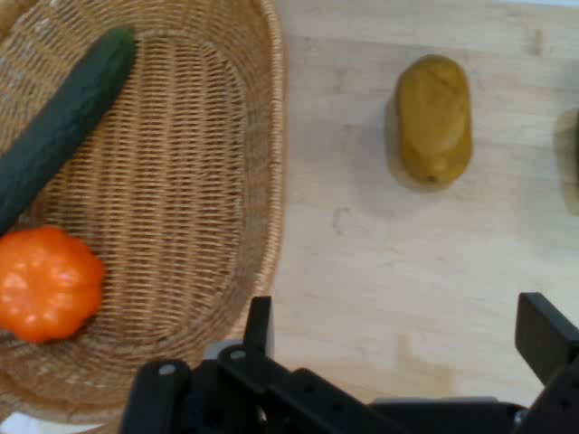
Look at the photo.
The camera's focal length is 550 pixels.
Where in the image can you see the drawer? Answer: I can't tell, because I don't see any drawer.
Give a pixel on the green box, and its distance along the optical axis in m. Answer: This photo doesn't show any green box.
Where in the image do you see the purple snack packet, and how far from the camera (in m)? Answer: I can't see the purple snack packet here.
Give a pixel on an orange pumpkin, and its distance along the optical axis in m. Answer: (48,282), 0.38m
Give a pixel on a brownish-yellow vegetable, and its distance along the optical axis in m. Answer: (433,118), 0.36m
